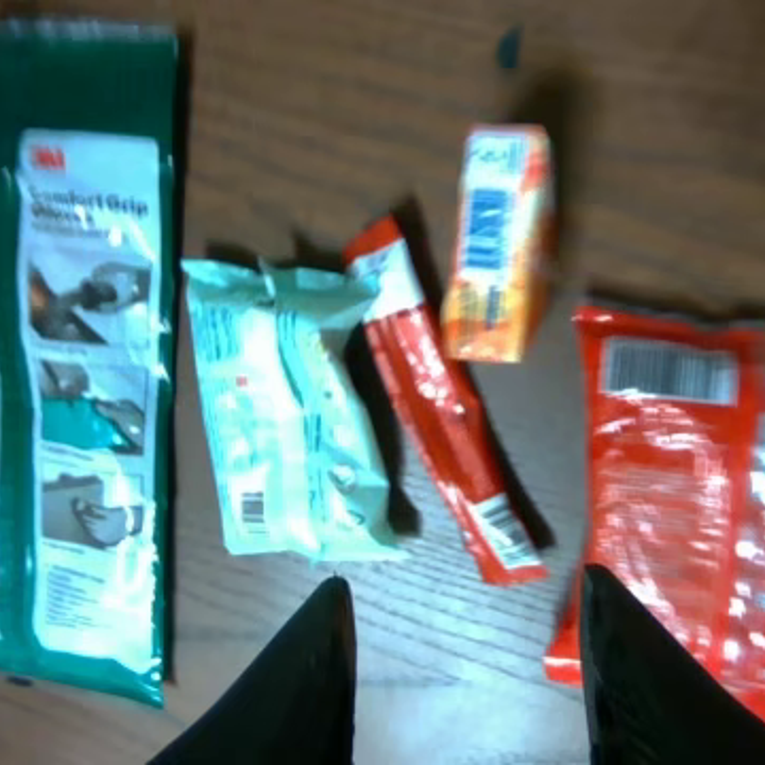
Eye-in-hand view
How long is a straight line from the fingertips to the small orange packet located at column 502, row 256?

approx 14.4 cm

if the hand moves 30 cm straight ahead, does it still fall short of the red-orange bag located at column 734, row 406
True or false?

False.

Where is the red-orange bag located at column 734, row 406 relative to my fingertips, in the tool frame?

Move the gripper 9.4 cm right, 3.3 cm down and 13.5 cm forward.

